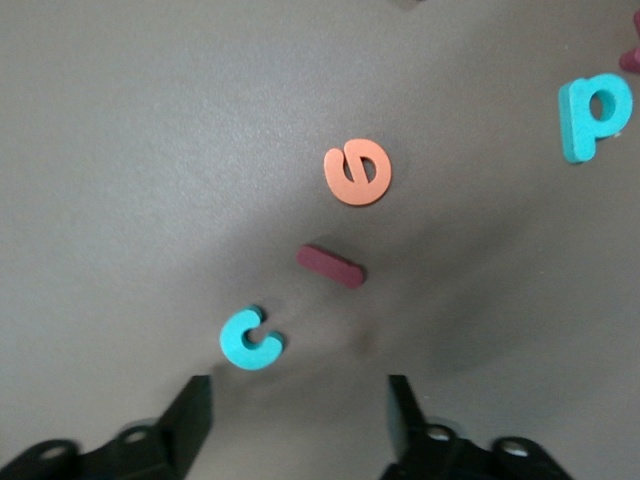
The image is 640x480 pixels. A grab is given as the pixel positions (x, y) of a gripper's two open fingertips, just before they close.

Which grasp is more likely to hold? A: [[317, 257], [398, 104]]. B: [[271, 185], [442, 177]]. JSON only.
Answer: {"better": "B", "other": "blocked"}

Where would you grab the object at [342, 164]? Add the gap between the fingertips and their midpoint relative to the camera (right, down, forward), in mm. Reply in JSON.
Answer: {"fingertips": [[320, 123], [393, 219]], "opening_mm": 48, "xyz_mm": [14, -29, 154]}

